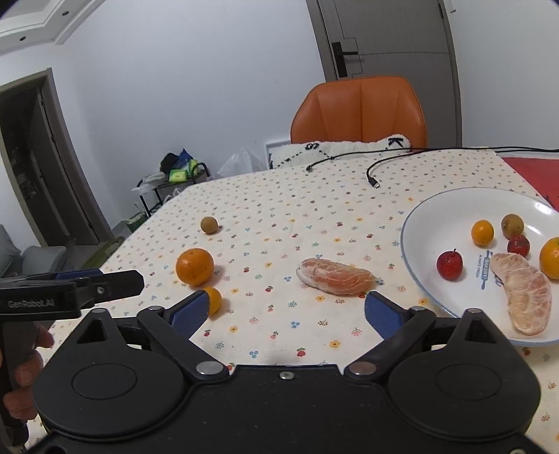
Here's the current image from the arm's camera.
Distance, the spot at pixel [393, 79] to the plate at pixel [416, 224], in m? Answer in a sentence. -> Between the spot at pixel [393, 79] and the plate at pixel [416, 224], the distance is 0.72 m.
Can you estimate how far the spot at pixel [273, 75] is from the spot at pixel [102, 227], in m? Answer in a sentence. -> Going straight from the spot at pixel [102, 227] to the spot at pixel [273, 75] covers 2.26 m.
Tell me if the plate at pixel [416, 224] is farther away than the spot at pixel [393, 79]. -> nope
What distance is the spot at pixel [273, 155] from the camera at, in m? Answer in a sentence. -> The distance between the lens and the spot at pixel [273, 155] is 0.89 m.
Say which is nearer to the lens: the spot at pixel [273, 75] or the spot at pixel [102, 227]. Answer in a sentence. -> Between the spot at pixel [273, 75] and the spot at pixel [102, 227], the one more in the foreground is the spot at pixel [273, 75].
